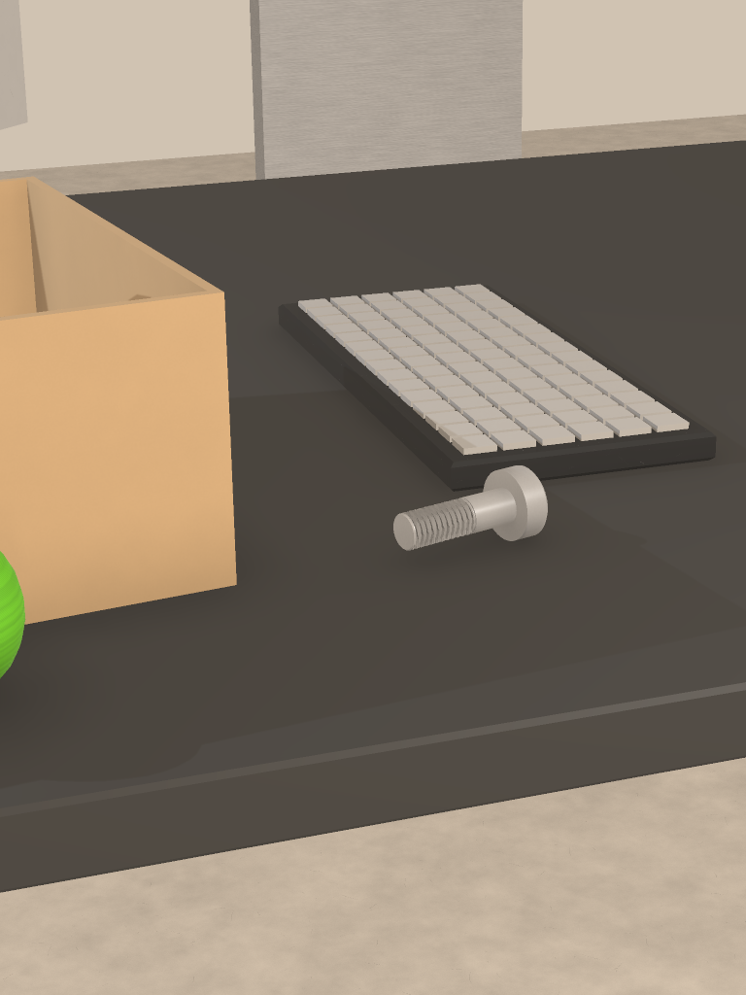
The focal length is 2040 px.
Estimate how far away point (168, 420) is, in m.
0.78
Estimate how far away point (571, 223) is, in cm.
142.7
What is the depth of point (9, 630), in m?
0.69
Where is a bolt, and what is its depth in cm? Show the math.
Position in the image: (494, 508)
Edges: (394, 535), (545, 494)
Span in pixels = sqrt((545 - 394)^2 + (535 - 494)^2) = 156 px
Real span ≈ 6.7 cm
Depth = focal length * real span / span in pixels = 2040 * 6.7 / 156 = 87.6 cm
